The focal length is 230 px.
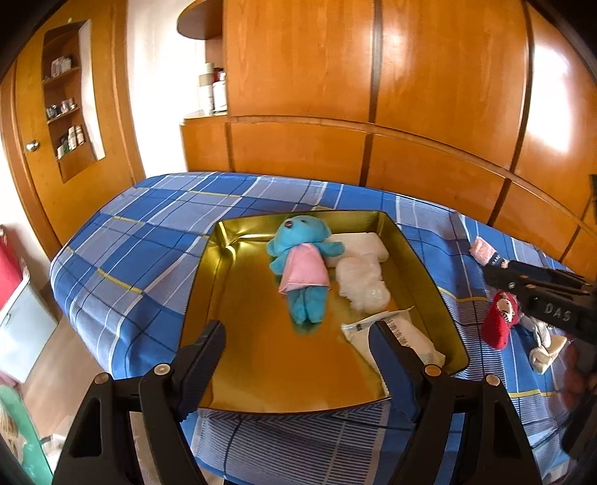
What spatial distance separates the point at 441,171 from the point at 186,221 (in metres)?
0.590

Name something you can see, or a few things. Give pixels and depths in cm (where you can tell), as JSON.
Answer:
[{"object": "red plush", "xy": [498, 317]}, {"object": "white knotted cloth", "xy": [545, 347]}, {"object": "gold tin tray", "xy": [209, 299], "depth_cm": 28.0}, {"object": "wooden wardrobe", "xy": [373, 75], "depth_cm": 35.4}, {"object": "pink dress", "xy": [302, 261], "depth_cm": 27.8}, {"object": "syringe", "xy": [396, 332]}]

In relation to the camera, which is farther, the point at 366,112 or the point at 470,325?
the point at 366,112

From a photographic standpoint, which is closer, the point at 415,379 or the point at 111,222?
the point at 415,379

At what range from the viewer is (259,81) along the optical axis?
17.19 inches

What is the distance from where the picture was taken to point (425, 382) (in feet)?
0.216

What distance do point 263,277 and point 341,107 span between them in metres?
0.416

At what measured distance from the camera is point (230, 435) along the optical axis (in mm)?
162

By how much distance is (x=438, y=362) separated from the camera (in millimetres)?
186

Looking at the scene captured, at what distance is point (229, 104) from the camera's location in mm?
503

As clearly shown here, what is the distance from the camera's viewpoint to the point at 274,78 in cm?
42.4

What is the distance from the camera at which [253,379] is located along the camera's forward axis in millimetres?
211

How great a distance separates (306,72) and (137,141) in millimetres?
1631

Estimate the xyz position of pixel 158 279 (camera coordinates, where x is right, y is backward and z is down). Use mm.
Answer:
(-215, -309, 30)

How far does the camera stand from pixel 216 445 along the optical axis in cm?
15.5

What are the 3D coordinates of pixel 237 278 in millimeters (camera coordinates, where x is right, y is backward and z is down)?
(-83, -317, 25)

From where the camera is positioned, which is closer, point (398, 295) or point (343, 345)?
point (343, 345)

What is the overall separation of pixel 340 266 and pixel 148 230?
1.309ft
